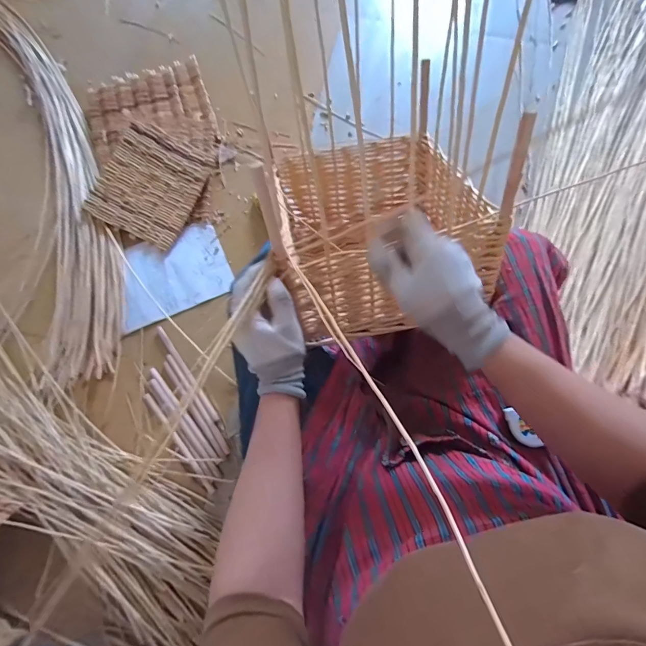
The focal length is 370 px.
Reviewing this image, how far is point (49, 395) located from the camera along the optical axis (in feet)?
2.75

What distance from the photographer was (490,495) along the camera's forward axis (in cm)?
38.3

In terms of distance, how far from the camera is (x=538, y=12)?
1120 mm

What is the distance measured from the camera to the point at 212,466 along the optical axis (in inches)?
32.54

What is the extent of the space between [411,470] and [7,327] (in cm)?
98.6

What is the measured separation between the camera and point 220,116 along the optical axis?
1.06 meters

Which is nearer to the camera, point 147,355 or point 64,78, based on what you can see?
point 147,355

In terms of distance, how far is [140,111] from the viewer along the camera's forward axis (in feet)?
3.33

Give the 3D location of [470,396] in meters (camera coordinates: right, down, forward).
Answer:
(0.201, 0.100, 0.509)

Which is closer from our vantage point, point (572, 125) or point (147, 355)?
point (147, 355)

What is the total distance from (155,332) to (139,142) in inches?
19.78

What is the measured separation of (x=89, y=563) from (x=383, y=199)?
2.963ft

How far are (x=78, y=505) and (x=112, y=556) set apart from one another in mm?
122

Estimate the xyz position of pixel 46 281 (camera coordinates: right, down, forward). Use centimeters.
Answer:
(-69.8, -10.4, 94.0)

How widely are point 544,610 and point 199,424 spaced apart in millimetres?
767

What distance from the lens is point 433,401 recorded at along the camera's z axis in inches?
20.97

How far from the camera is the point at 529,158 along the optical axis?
0.99 meters

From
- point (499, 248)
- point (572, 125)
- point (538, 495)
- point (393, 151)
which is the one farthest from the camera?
point (572, 125)

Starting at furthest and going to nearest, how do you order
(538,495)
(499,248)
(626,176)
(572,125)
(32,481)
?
(572,125)
(626,176)
(32,481)
(499,248)
(538,495)

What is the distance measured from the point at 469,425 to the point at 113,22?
58.87 inches

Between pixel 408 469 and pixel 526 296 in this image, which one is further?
pixel 526 296

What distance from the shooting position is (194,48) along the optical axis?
1098mm

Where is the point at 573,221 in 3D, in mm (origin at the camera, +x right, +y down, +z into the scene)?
(624, -254, 930)
